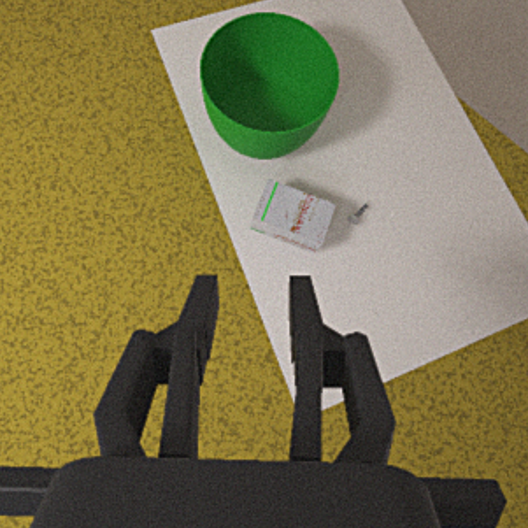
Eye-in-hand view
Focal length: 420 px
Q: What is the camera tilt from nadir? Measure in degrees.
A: 12 degrees
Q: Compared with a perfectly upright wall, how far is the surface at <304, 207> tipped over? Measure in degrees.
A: 90 degrees
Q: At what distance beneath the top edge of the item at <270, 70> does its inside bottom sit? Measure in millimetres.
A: 83 millimeters
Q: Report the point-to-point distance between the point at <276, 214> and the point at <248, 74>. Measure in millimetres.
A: 173 millimeters
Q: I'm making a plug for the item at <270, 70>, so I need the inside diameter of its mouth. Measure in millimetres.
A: 122 millimeters
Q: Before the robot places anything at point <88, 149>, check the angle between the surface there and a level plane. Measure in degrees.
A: 0 degrees
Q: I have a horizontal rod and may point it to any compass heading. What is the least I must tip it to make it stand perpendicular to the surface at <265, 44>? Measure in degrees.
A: 7 degrees
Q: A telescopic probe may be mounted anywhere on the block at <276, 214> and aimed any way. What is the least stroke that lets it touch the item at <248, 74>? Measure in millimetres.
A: 25 millimeters
